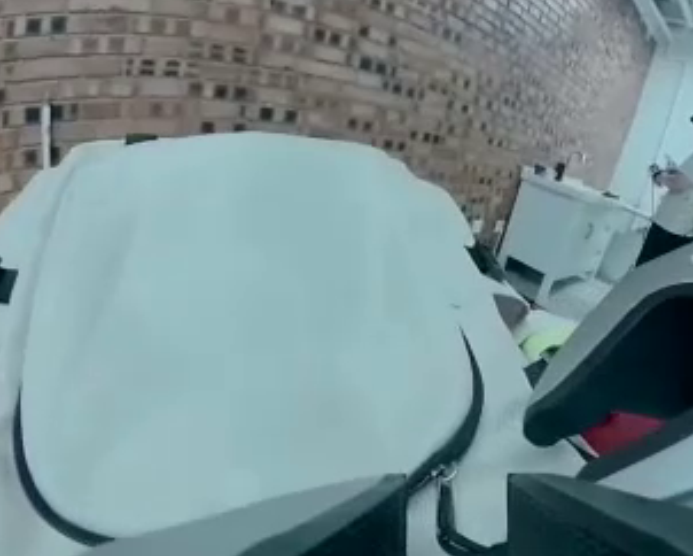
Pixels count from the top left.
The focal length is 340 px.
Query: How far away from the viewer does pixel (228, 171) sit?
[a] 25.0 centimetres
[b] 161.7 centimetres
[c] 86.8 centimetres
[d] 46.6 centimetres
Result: a
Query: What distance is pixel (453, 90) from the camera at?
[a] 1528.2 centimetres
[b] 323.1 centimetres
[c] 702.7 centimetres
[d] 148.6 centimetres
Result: d
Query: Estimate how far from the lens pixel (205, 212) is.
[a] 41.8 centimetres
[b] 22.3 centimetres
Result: b
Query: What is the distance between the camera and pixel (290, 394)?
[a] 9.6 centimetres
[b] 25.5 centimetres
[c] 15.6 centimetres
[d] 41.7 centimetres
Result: c
